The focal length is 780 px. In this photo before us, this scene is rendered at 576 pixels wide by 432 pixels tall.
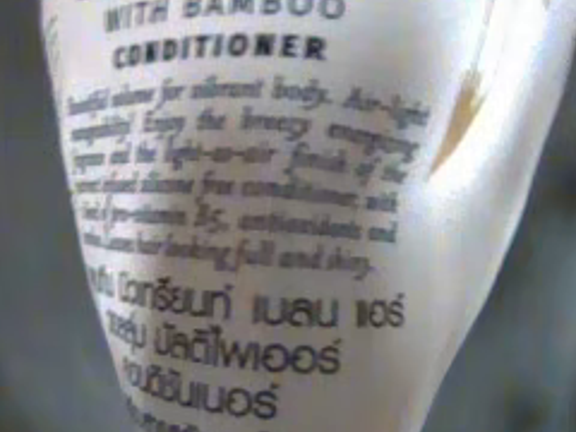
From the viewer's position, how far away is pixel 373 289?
6.5 cm

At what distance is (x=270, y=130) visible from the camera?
0.208ft

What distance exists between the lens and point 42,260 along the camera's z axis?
0.123 meters

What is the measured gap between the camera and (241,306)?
6.2 centimetres

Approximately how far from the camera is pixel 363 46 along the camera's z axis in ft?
0.216

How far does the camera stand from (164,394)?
63mm

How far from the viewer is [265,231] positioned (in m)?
0.062

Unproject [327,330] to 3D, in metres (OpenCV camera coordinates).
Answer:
(0.003, 0.009, 0.063)

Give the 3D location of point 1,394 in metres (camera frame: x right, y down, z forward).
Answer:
(-0.046, 0.029, 0.125)

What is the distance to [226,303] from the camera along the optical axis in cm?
6.2

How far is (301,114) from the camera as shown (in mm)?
64

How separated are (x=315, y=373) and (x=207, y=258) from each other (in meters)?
0.013

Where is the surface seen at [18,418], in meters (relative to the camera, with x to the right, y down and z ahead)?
(-0.043, 0.033, 0.125)

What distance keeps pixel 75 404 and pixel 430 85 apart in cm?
8.4

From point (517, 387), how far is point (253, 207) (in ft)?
0.274
